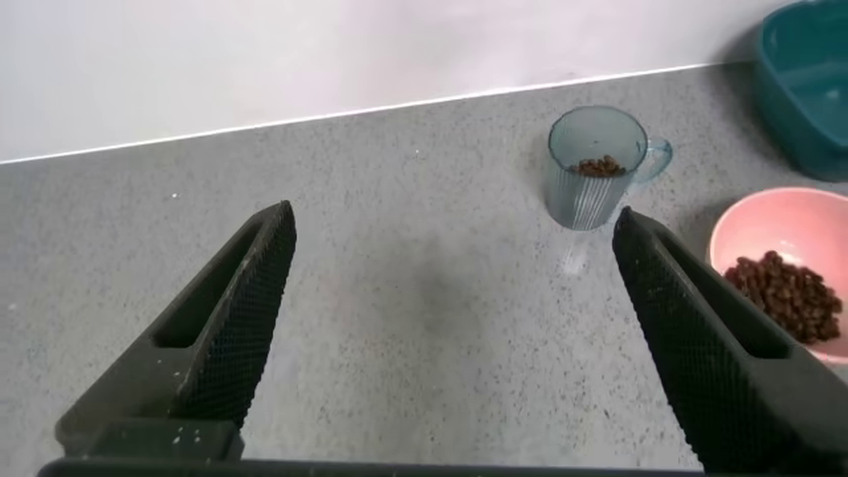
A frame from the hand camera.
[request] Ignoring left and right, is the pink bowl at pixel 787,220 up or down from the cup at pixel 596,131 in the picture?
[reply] Down.
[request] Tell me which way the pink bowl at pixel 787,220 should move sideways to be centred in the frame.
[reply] Left.
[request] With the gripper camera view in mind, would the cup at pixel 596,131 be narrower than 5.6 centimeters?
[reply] No.
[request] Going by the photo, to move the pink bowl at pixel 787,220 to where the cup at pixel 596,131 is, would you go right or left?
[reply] Left.
